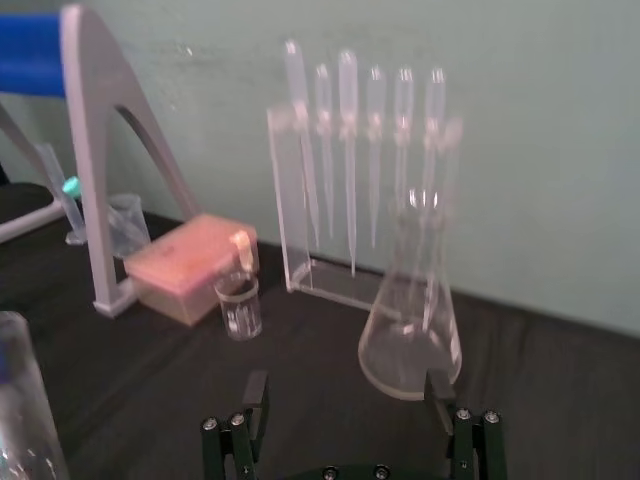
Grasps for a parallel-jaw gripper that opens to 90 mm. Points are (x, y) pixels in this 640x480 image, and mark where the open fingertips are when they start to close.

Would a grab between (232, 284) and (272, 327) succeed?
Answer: Yes

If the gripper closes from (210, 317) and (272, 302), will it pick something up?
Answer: Yes

